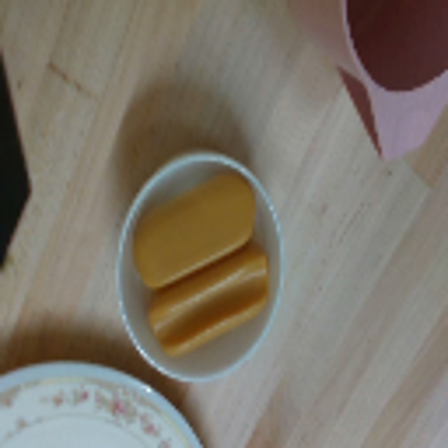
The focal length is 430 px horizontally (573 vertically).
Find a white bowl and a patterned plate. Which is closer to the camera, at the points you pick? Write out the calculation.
White bowl: at (218, 358), depth ~ 29.3 cm
Patterned plate: at (47, 404), depth ~ 32.6 cm
Depths: 29.3 < 32.6
Closer to the camera: white bowl
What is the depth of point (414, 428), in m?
0.388
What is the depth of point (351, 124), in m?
0.306
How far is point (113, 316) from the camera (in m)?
0.321
